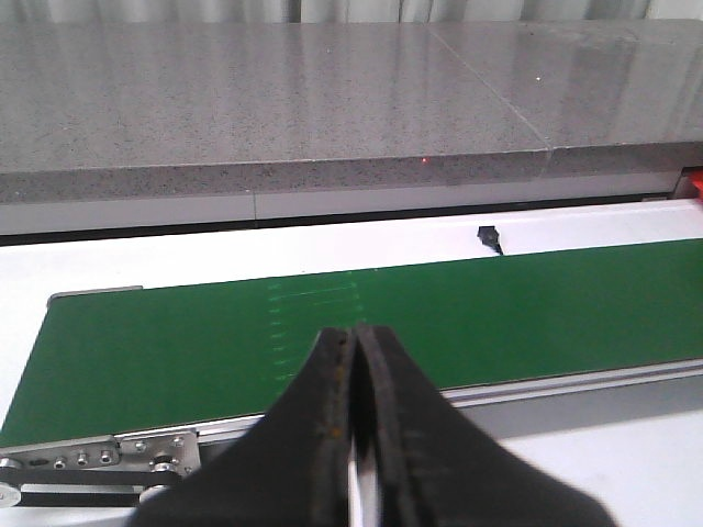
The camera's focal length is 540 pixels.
Q1. quick q: the spot at pixel <410, 277> farther from cam than the spot at pixel <0, 279>? Write 1 for yes and 0 for no.
A1. 0

Q2. the spot at pixel <38, 506> or the spot at pixel <658, 304> nearer to camera
Answer in a sentence.
A2. For the spot at pixel <38, 506> versus the spot at pixel <658, 304>, closer to the camera is the spot at pixel <38, 506>.

Q3. Can you tell if the spot at pixel <185, 324> is more than 210 mm away from the camera? Write 1 for yes and 0 for no.
A3. 1

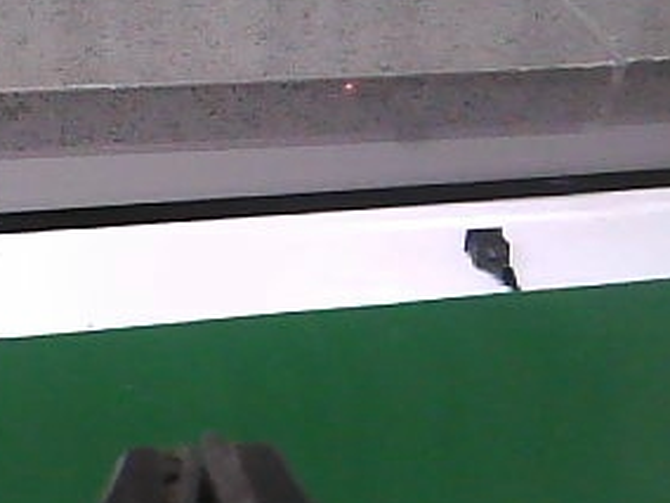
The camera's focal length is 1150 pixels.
Q4. quick q: the spot at pixel <10, 223> farther from cam than the spot at pixel <3, 454>? Write 1 for yes and 0 for no.
A4. 1

Q5. the spot at pixel <199, 435> or the spot at pixel <333, 208> nearer to camera
Answer in a sentence.
A5. For the spot at pixel <199, 435> versus the spot at pixel <333, 208>, closer to the camera is the spot at pixel <199, 435>.

Q6. Can you tell if the spot at pixel <107, 440> is more than 800 mm away from the camera? Write 1 for yes and 0 for no.
A6. 0

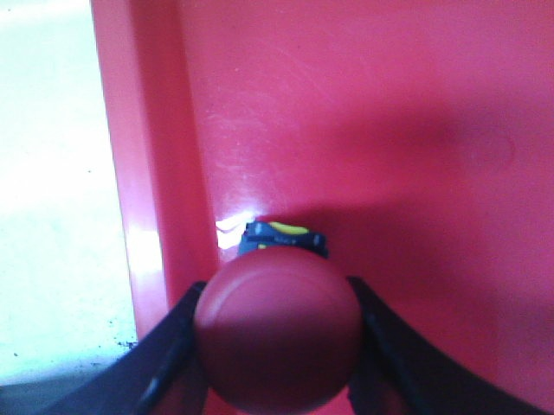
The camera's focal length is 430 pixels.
Q7. the spot at pixel <68, 163> or the spot at pixel <140, 37> nearer to camera
Answer in a sentence.
A7. For the spot at pixel <68, 163> versus the spot at pixel <140, 37>, closer to the camera is the spot at pixel <140, 37>.

Q8. Can you tell if the spot at pixel <344, 249> is more than 74 mm away from the camera? Write 1 for yes and 0 for no.
A8. 1

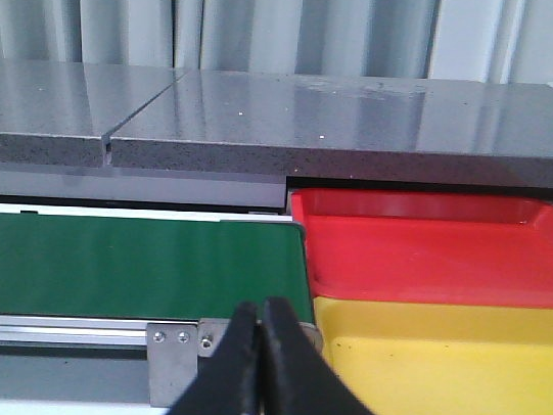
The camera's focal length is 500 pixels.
Q9. the spot at pixel <513, 67> or the spot at pixel <16, 171> nearer to camera
Answer in a sentence.
A9. For the spot at pixel <513, 67> versus the spot at pixel <16, 171>, closer to the camera is the spot at pixel <16, 171>.

Q10. Can you tell if the spot at pixel <283, 37> is more than 600 mm away from the camera? Write 1 for yes and 0 for no.
A10. 1

